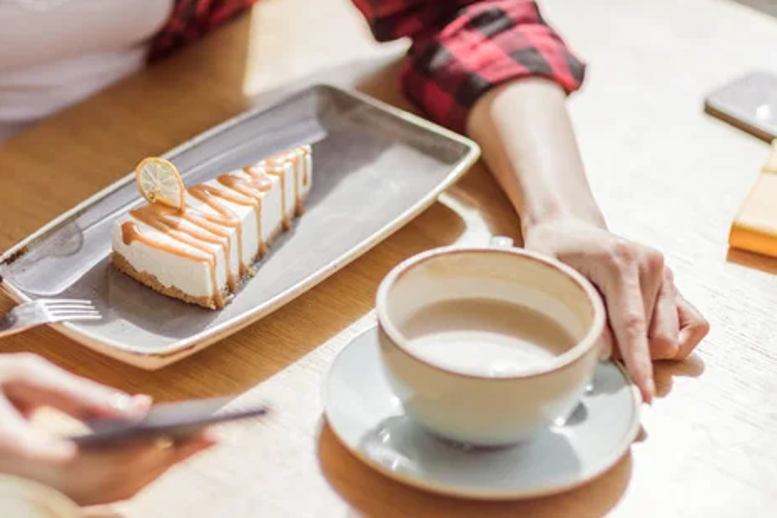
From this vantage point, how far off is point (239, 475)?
About 88.6 cm
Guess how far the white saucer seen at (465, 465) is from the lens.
About 87.1 cm
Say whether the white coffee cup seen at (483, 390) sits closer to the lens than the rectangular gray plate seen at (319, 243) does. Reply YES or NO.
YES
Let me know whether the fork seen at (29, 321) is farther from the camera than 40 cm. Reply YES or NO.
YES
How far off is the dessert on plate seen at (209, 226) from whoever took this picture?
About 101.6 cm
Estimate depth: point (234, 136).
About 112.9 cm
